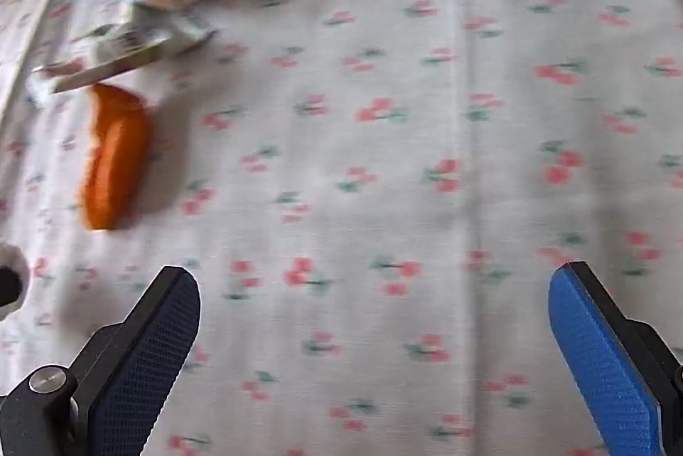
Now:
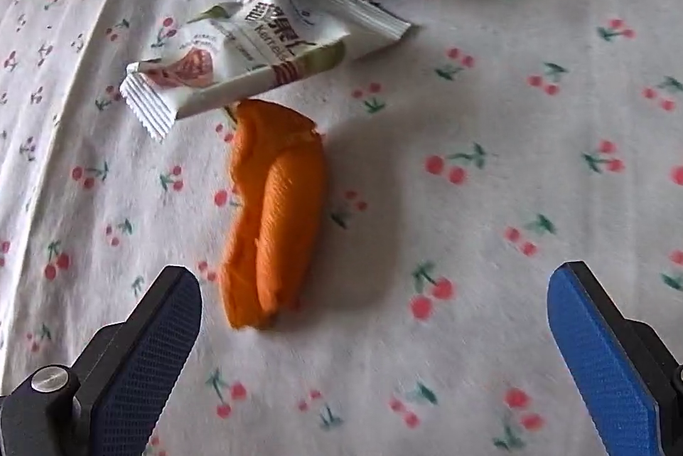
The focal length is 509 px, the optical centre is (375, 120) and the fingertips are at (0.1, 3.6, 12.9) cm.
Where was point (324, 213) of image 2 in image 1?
[144, 155]
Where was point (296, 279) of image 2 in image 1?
[125, 196]
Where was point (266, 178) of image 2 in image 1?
[109, 131]
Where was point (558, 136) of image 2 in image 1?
[287, 94]
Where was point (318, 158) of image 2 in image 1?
[144, 119]
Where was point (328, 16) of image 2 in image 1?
[162, 29]
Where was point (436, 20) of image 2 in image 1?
[228, 24]
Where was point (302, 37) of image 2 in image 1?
[142, 43]
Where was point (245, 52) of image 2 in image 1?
[109, 55]
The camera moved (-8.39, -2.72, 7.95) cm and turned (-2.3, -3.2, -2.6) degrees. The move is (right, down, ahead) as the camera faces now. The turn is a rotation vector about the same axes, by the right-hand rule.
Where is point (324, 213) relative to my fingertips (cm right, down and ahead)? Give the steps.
Match in image 1: (144, 155)
Lens distortion: too large to triangulate
Depth by eye ≈ 15.9 cm
Right of the camera = (x − centre x) × depth / focal length = (324 − 375) × 15.9 / 509 = -1.6 cm
Down from the camera = (y − centre y) × depth / focal length = (213 − 120) × 15.9 / 509 = 2.9 cm
Offset = (right, down, depth) − fingertips = (-1.6, 2.9, 15.9) − (0.1, 3.6, 12.9) = (-1.7, -0.7, 3.0) cm
Between the fingers? no
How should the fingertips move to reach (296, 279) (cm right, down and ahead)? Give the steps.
Match in image 1: (125, 196)
Lens distortion: too large to triangulate
Depth by eye ≈ 14.1 cm
Right of the camera ≈ -2.3 cm
Down from the camera ≈ 4.6 cm
Offset = (right, down, depth) − fingertips = (-2.3, 4.6, 14.1) − (0.1, 3.6, 12.9) = (-2.4, 1.0, 1.2) cm
Between the fingers? maybe
